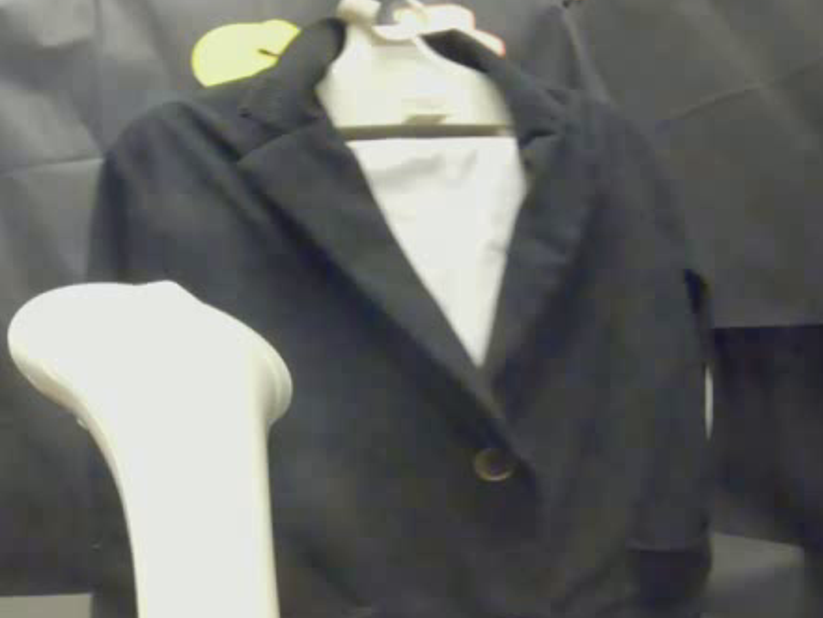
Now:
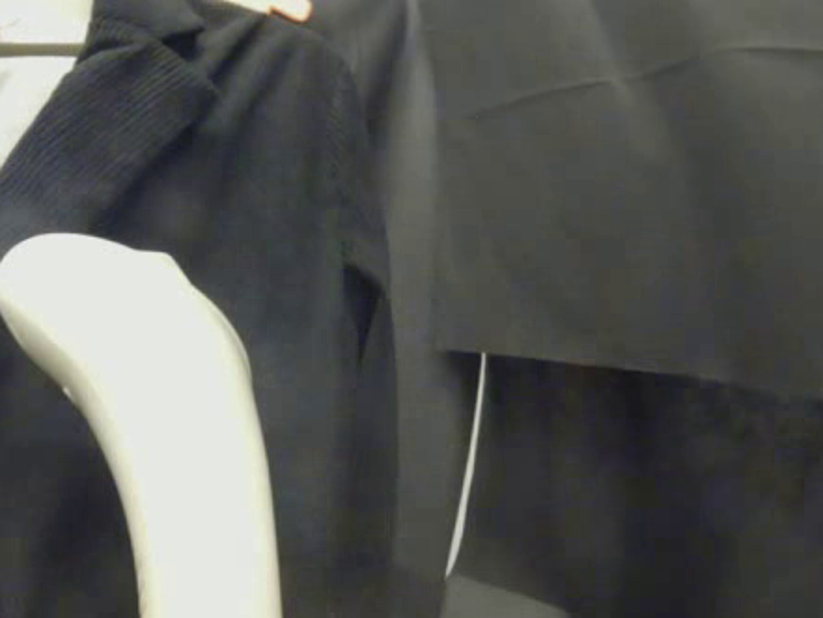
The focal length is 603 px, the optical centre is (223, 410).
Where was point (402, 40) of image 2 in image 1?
[575, 61]
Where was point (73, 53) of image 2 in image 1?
[507, 135]
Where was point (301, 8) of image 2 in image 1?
[495, 44]
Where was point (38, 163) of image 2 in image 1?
[538, 219]
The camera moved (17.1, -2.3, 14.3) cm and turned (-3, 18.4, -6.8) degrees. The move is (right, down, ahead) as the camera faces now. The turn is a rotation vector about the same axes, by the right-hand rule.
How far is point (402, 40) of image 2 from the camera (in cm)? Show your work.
Same point in image 1: (575, 61)
Lens distortion: too large to triangulate
Estimated depth ≈ 77.4 cm
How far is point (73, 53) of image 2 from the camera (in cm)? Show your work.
Same point in image 1: (507, 135)
Lens distortion: too large to triangulate
Estimated depth ≈ 22.9 cm
